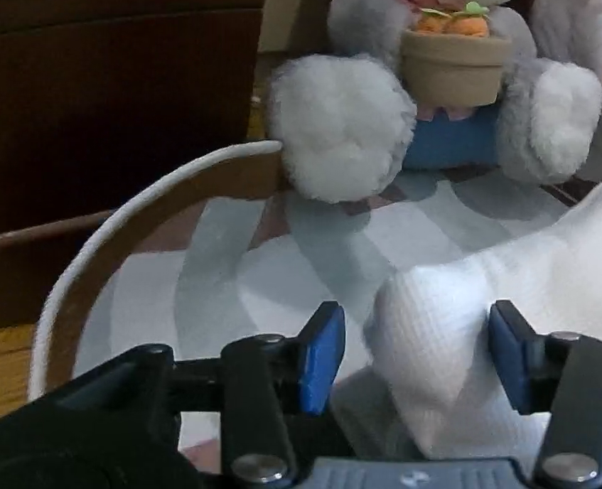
Find the depth of the spot at [460, 324].
[A] 5.5 inches
[B] 10.1 inches
A
how far is it the spot at [75, 296] to the spot at [281, 281]
[A] 1.8 inches
[B] 3.6 inches
[C] 7.2 inches
[D] 0.9 inches
C
I want the one farther from the camera, the spot at [411, 385] or the spot at [75, 296].
[A] the spot at [75, 296]
[B] the spot at [411, 385]
A
